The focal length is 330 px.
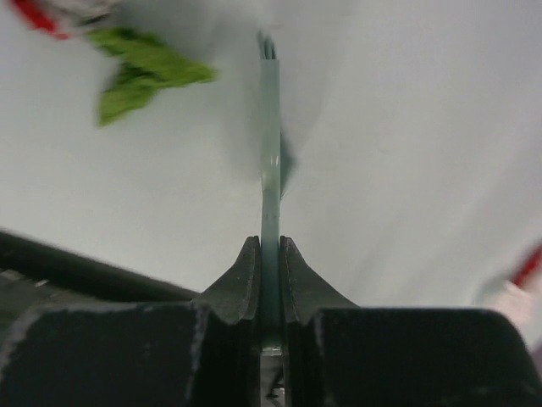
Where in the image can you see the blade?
(269, 127)

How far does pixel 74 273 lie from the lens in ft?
1.016

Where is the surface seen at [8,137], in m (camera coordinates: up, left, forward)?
(0.052, 0.203, 0.249)

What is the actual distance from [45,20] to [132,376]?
0.882ft

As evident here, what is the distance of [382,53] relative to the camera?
0.263 metres

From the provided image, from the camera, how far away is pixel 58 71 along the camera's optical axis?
0.235 m

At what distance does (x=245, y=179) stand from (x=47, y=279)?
20.9 centimetres

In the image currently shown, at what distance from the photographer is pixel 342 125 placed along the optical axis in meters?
0.284

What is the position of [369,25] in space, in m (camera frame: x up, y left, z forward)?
(0.139, -0.073, 0.252)

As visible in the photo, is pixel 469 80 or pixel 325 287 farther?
pixel 469 80

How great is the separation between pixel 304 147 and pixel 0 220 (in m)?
0.266

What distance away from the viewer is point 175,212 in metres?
0.297

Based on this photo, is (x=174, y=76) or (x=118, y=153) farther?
(x=118, y=153)

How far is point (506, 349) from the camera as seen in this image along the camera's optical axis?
33 millimetres

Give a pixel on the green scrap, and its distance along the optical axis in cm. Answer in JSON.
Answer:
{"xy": [141, 69], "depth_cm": 22.8}

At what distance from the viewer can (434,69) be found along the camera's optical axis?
0.274 meters

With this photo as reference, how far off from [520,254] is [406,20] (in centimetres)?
30.3

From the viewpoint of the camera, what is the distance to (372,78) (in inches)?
10.64

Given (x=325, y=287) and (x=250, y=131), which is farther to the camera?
(x=250, y=131)
